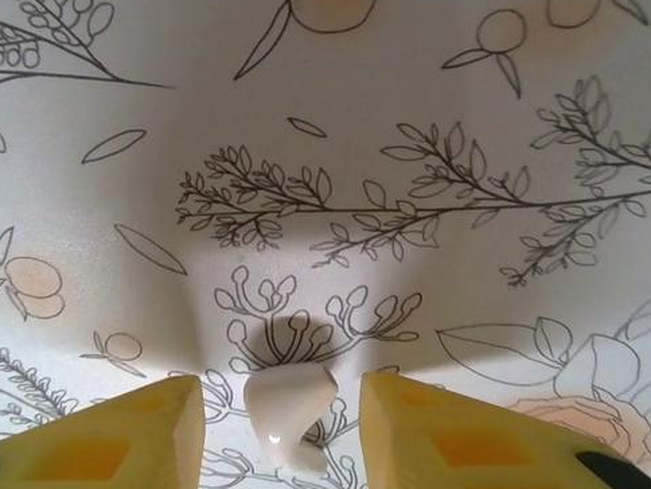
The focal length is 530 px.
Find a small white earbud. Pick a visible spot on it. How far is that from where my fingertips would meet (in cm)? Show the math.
Where the fingertips would meet: at (282, 398), depth ≈ 9.3 cm
Small white earbud: at (287, 407), depth ≈ 9.5 cm
Ahead = object depth − fingertip depth = 9.5 − 9.3 = 0.2 cm
Right of the fingertips ≈ 0.1 cm
Down from the fingertips ≈ 0.3 cm
Total distance = √(ahead² + right² + down²) = √(0.2² + 0.1² + 0.3²) = 0.4 cm
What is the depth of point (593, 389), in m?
0.099
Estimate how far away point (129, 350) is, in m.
0.097
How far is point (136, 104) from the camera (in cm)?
7.4
